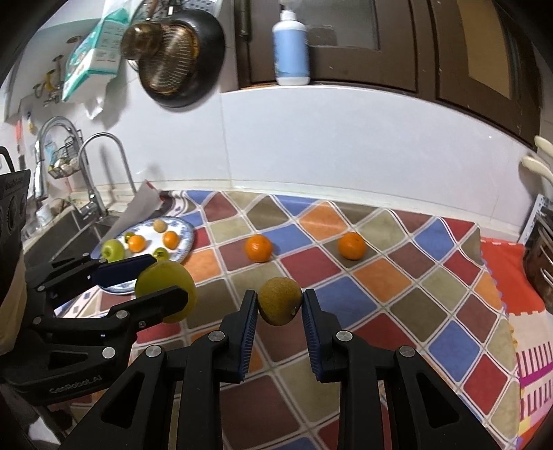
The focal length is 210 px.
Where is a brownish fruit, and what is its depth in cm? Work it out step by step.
Position in the image: (280, 305)
Edge pixels: (279, 276), (280, 326)
Apparent size = sqrt((280 - 279)^2 + (326 - 276)^2) = 50 px
Actual size ≈ 2.9 cm
Depth = focal length * actual size / apparent size = 210 * 2.9 / 50 = 12.2 cm
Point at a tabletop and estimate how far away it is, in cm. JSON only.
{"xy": [397, 277], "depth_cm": 27.7}
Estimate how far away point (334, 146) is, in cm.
34.0
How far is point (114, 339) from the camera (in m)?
0.075
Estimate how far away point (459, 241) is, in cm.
30.4
